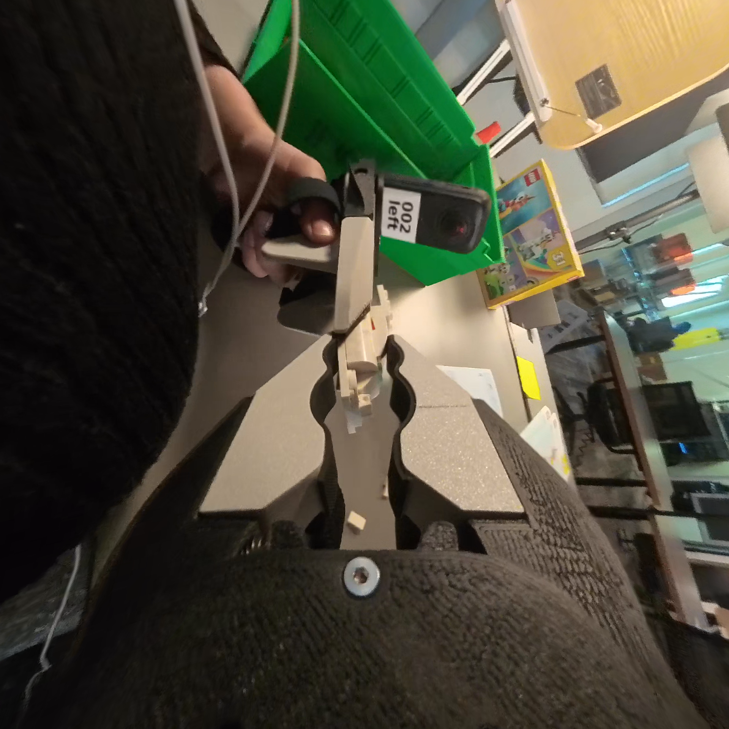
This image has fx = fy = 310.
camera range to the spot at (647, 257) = 180.2 inches
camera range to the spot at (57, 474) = 2.8 inches
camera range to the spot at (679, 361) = 188.8 inches
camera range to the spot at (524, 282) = 19.7 inches
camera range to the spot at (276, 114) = 9.0 inches
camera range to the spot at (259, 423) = 3.4 inches
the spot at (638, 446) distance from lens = 71.3 inches
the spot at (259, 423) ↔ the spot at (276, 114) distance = 9.9 inches
